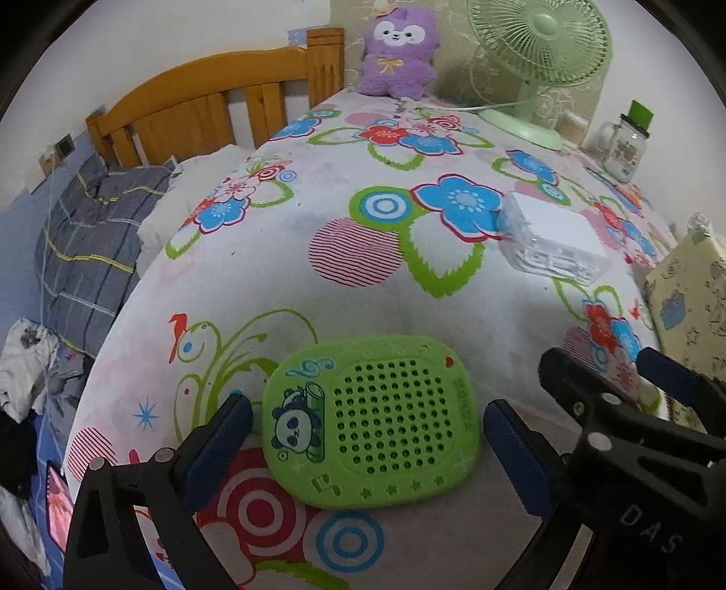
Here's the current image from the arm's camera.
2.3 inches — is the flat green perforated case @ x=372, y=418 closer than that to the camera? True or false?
false
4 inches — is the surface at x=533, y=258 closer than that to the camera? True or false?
false
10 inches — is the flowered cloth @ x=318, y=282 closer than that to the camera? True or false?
true
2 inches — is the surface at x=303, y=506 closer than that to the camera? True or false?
false
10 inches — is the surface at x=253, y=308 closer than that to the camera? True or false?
true
